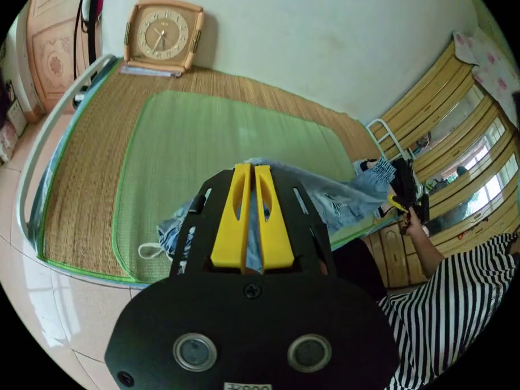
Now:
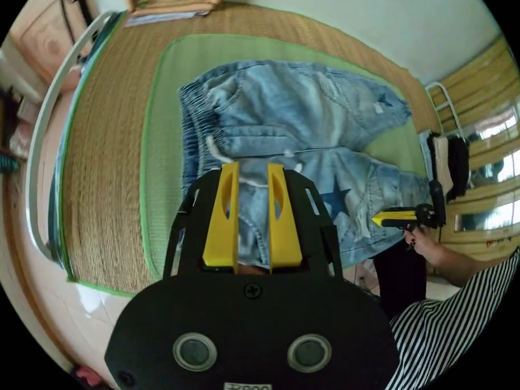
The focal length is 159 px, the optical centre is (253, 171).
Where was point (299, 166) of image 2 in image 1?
hidden
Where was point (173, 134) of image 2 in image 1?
[145, 156]
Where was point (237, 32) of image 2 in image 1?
[199, 92]
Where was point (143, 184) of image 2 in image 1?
[119, 186]
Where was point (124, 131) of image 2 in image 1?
[111, 150]
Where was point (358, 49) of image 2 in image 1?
[296, 102]
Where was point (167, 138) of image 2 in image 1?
[141, 158]
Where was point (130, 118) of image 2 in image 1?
[117, 142]
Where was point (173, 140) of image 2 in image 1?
[145, 160]
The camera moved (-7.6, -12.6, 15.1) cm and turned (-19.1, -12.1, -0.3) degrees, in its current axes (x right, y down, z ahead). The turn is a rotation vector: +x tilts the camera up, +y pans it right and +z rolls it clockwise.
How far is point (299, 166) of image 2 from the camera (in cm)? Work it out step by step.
In image 1: hidden, so can't triangulate
Depth by eye ≈ 36.9 cm
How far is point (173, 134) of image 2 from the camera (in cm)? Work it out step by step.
In image 1: (145, 156)
Lens distortion: too large to triangulate
Depth by eye ≈ 33.7 cm
